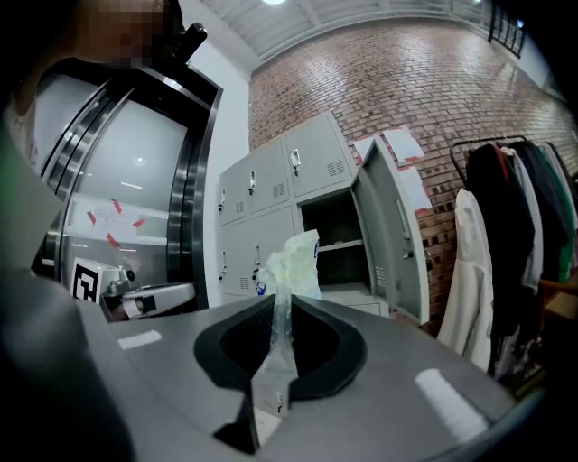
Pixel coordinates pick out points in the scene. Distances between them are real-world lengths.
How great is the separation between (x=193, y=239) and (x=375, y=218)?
3.020ft

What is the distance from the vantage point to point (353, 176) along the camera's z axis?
50.2cm

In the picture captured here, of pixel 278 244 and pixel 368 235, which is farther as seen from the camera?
pixel 278 244

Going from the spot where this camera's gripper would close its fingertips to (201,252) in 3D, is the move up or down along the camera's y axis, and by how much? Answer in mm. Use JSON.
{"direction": "down", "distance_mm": 94}

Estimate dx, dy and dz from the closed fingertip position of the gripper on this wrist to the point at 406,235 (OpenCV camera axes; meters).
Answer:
(0.255, -0.038, 0.127)

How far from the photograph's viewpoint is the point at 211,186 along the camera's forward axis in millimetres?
937

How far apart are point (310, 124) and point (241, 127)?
1.280 m

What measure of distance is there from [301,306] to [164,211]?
3.722 feet

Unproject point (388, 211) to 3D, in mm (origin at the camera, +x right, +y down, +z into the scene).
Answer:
(252, -43, 296)

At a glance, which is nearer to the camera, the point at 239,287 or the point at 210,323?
the point at 210,323

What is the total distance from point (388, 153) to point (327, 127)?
0.474 m

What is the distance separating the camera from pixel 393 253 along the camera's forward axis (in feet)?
0.975

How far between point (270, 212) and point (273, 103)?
176.5 centimetres

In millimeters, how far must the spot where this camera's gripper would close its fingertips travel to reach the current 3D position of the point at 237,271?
722

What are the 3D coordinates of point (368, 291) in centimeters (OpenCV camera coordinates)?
(31.4, 25.0, 46.6)

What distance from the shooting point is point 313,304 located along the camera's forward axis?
8.4cm

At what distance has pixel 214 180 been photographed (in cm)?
96.8

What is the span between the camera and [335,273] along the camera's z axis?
79.5 cm

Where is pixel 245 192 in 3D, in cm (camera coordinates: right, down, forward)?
(-26.3, -22.0, 79.6)

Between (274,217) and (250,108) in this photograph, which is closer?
(274,217)

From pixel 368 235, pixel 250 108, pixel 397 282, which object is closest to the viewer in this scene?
pixel 397 282

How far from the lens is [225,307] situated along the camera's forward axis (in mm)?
76

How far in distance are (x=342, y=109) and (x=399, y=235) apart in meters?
1.344

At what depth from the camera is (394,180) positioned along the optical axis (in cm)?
24.0

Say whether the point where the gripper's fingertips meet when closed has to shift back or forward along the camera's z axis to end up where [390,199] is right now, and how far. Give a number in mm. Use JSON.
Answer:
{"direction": "forward", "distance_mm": 171}

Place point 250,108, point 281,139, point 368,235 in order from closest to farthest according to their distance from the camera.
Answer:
point 368,235 → point 281,139 → point 250,108

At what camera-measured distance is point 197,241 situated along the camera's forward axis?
756mm
